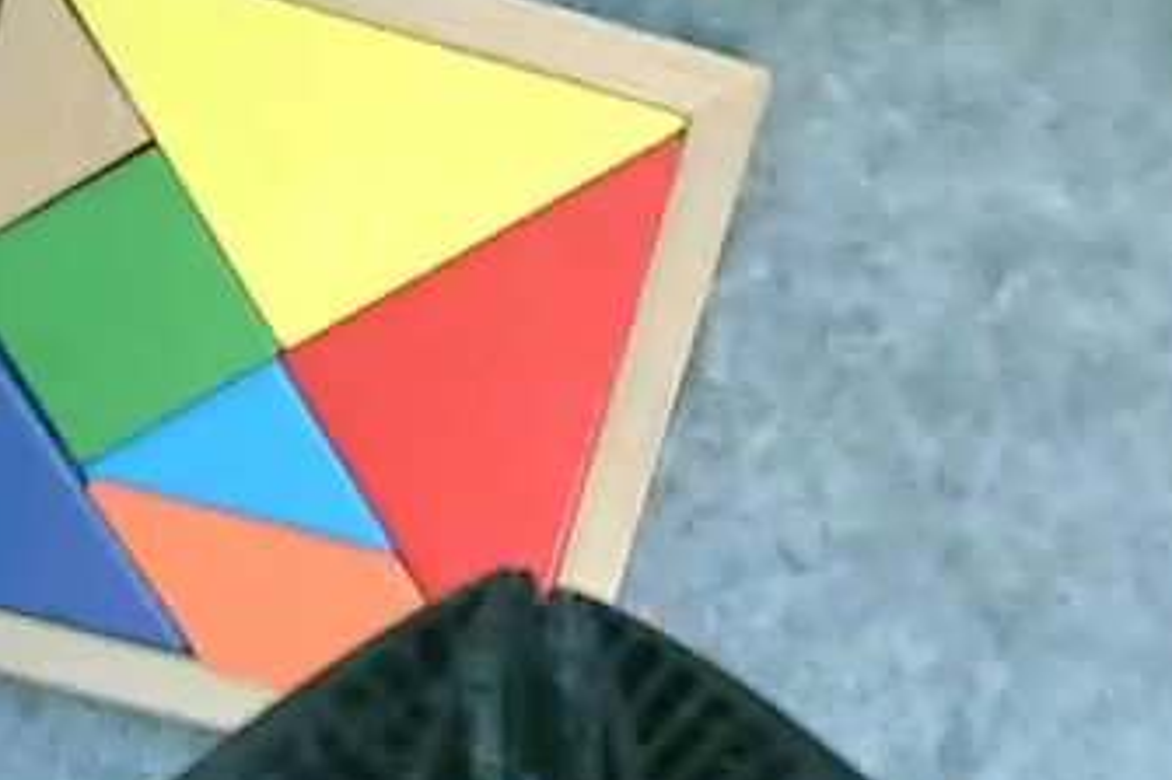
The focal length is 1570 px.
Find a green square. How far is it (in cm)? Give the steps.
Pixel: (113, 299)
Edges: (54, 199), (176, 411)
Size in pixels = √((176 − 54)² + (411 − 199)²) = 245 px
Physical size ≈ 3.5 cm
Depth = focal length × physical size ÷ size in pixels = 1570 × 3.5 ÷ 245 = 22.4 cm
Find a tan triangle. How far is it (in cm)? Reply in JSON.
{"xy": [40, 113], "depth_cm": 22.9}
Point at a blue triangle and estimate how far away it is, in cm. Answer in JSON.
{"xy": [1, 498], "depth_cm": 23.6}
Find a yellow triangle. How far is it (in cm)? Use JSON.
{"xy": [348, 131], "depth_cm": 22.8}
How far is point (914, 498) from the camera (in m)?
0.249
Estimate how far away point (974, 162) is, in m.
0.241
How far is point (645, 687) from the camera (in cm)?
11.2
